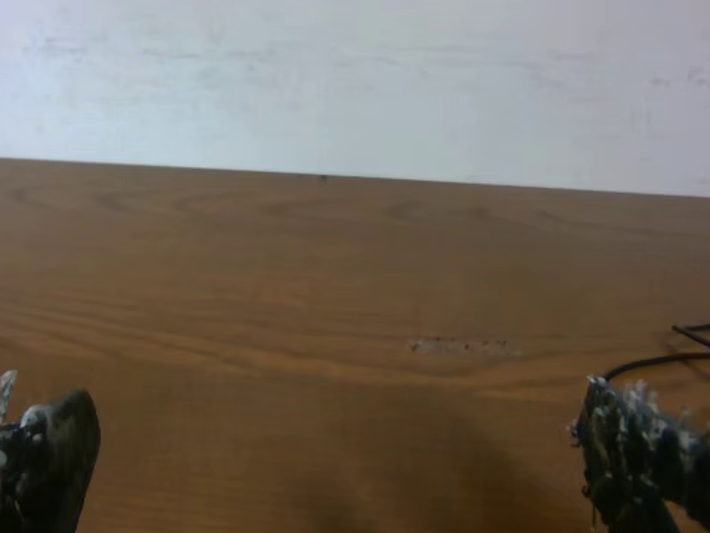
<question>How far off is point (x=519, y=182) from whoever took this picture, in inches? Number only.</question>
<answer>23.2</answer>
<question>Is point (x=53, y=322) more remote from the camera than point (x=576, y=247)? Yes or no?</question>
<answer>No</answer>
<question>From where this photo was taken, how far away is point (x=512, y=510), in inches? Number only.</question>
<answer>9.9</answer>
<question>So how far away from us is point (x=43, y=424) in this picture, in inches? Number only.</question>
<answer>3.0</answer>
